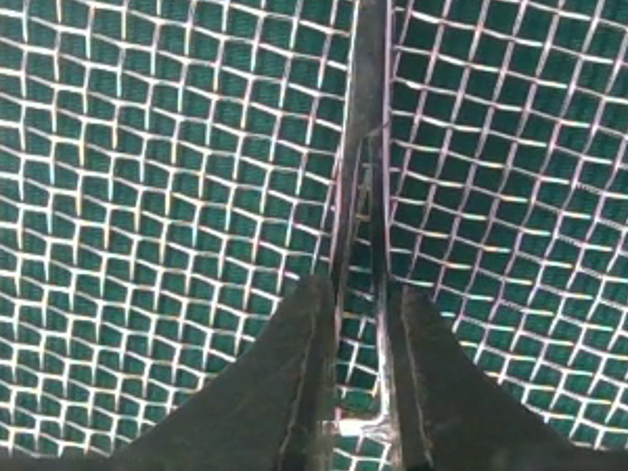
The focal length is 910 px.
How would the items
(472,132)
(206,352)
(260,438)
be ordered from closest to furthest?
1. (260,438)
2. (472,132)
3. (206,352)

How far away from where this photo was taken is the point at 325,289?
5.58 inches

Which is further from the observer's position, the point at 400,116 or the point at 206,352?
the point at 206,352

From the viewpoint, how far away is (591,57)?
12.5 centimetres

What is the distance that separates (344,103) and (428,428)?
0.205 ft

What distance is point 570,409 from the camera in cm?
15.7

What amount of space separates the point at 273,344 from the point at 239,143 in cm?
4.0

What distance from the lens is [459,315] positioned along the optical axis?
0.150 metres

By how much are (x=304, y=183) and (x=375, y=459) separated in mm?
58

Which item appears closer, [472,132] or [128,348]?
[472,132]

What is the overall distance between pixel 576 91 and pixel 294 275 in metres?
0.055

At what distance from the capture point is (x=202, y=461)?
0.079 m

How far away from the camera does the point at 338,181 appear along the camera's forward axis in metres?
0.141

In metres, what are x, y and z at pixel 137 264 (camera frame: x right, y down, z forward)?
(-0.030, 0.005, 0.157)

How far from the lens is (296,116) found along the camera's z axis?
13.8 centimetres

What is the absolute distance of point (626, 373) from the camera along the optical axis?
5.89 inches

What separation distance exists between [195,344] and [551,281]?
6.4cm

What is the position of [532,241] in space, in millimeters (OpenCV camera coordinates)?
(35, 1, 141)

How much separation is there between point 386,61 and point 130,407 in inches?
3.41

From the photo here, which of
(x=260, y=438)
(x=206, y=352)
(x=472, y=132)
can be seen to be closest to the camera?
(x=260, y=438)

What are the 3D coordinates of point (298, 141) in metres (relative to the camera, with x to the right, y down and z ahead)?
(-0.002, -0.015, 0.140)

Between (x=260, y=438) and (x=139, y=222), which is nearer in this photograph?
(x=260, y=438)

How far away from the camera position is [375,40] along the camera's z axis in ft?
0.421
